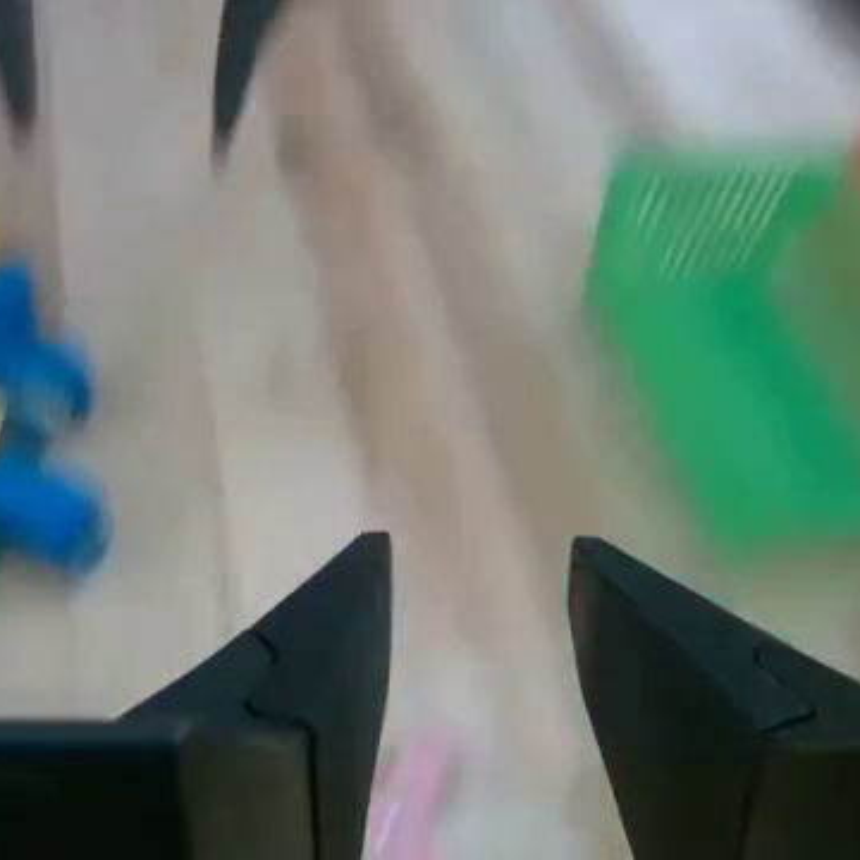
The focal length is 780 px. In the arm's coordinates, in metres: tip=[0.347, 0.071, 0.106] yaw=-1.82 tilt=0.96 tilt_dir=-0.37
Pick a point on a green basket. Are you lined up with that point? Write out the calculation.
Green basket: at (846, 416)
Spot straight below the gripper: (366, 753)
Offset right in the picture ≈ 0.189 m
Offset up in the picture ≈ 0.135 m
Picture right, in the arm's axes = (cos(yaw), sin(yaw)) = (cos(-1.82), sin(-1.82)) = (-0.247, -0.969)
Picture up, in the arm's axes = (-sin(yaw), cos(yaw)) = (0.969, -0.247)
Move = offset right × picture right + offset up × picture up = 0.189 × (-0.247, -0.969) + 0.135 × (0.969, -0.247) = (0.084, -0.216) m
New position = tip + move = (0.347, 0.071) + (0.084, -0.216) = (0.431, -0.145) m
Length of the move = √(0.084² + (-0.216)²) = 0.232 m
Lined up (within 0.02 m)? 0.232 ≥ 0.02, so no
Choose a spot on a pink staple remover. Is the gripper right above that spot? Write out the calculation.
Pink staple remover: at (400, 825)
Spot straight below the gripper: (366, 753)
Offset right in the picture ≈ 0.010 m
Offset up in the picture ≈ -0.017 m
Picture right, in the arm's axes = (cos(yaw), sin(yaw)) = (cos(-1.82), sin(-1.82)) = (-0.247, -0.969)
Picture up, in the arm's axes = (-sin(yaw), cos(yaw)) = (0.969, -0.247)
Move = offset right × picture right + offset up × picture up = 0.010 × (-0.247, -0.969) + (-0.017) × (0.969, -0.247) = (-0.019, -0.005) m
New position = tip + move = (0.347, 0.071) + (-0.019, -0.005) = (0.328, 0.066) m
Length of the move = √((-0.019)² + (-0.005)²) = 0.01965 m
Lined up (within 0.02 m)? 0.01965 < 0.02, so yes
